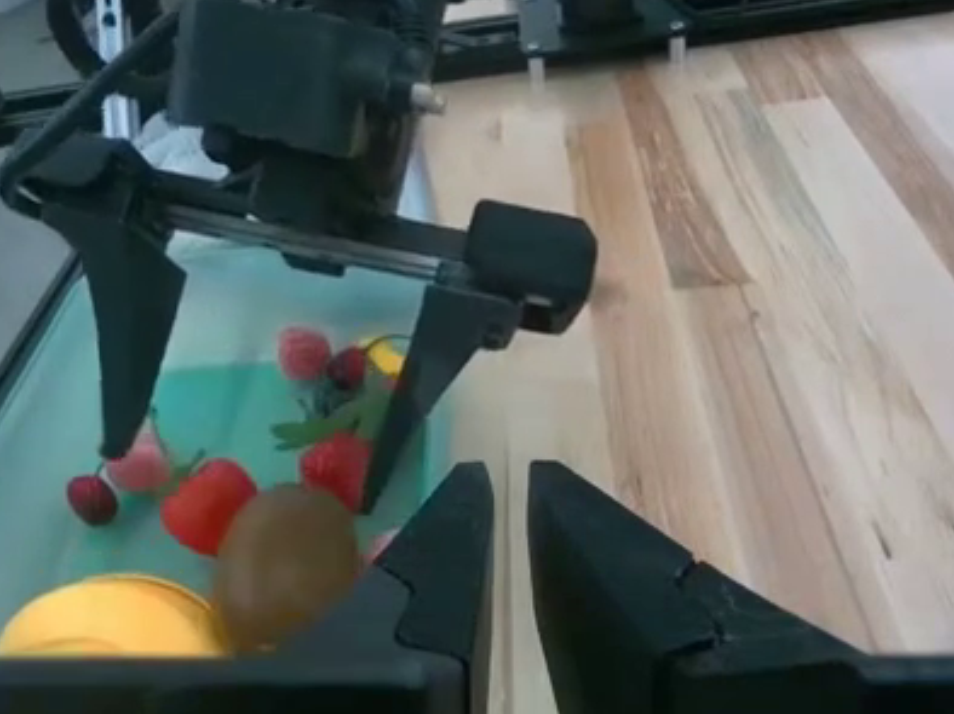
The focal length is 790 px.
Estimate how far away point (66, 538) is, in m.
0.35
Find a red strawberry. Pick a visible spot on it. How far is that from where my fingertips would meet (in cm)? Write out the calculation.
Where the fingertips would meet: at (509, 487), depth: about 10.9 cm
Red strawberry: at (214, 494), depth: about 31.8 cm
Forward = object depth - fingertip depth = 31.8 - 10.9 = 20.9 cm
Right of the fingertips: about -9.9 cm
Down from the fingertips: about 3.9 cm
Total distance = sqrt(forward^2 + right^2 + down^2) = sqrt(20.9^2 + (-9.9)^2 + 3.9^2) = 23.5 cm
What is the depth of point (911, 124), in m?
0.49
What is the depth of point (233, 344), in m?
0.42
